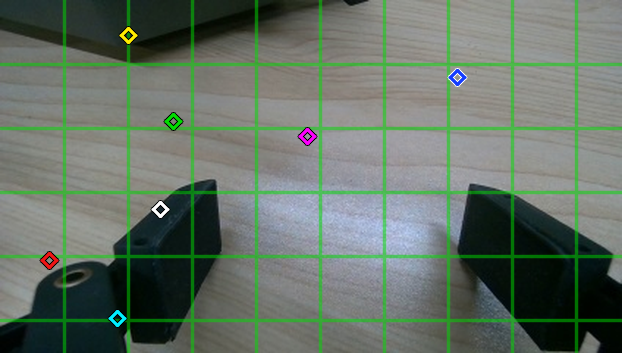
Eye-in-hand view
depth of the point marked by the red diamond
approximately 8.4cm
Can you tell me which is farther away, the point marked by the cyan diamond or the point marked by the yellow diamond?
the point marked by the yellow diamond
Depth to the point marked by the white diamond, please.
approximately 6.4cm
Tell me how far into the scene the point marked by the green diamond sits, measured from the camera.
approximately 10.7cm
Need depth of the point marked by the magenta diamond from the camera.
approximately 10.4cm
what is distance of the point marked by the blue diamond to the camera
approximately 11.8cm
